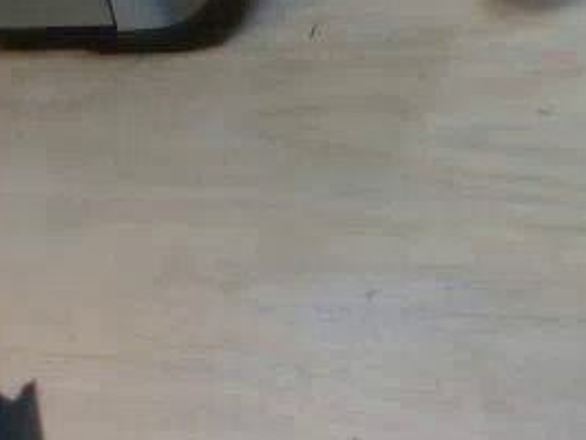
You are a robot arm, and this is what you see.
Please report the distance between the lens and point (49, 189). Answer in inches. Somewhere near 13.9 inches.
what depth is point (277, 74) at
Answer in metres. I'd say 0.355 metres.
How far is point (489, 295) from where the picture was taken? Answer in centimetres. Somewhere near 30.9 centimetres.
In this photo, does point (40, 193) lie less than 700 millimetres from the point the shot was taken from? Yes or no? yes
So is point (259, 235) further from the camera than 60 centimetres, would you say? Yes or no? no
